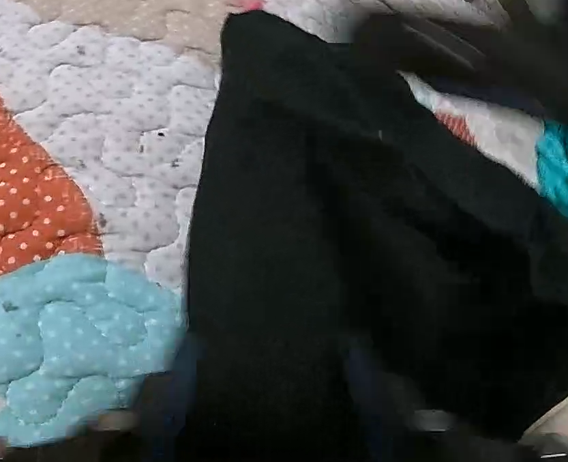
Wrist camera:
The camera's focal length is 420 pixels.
The spot at (11, 164) has a depth from the camera of 112 mm.
In this image, the depth of the patchwork quilt at (34, 77) is roughly 125 mm.
The depth of the spot at (385, 325) is 157 mm.
The camera sees the spot at (61, 160) at a depth of 122 mm.
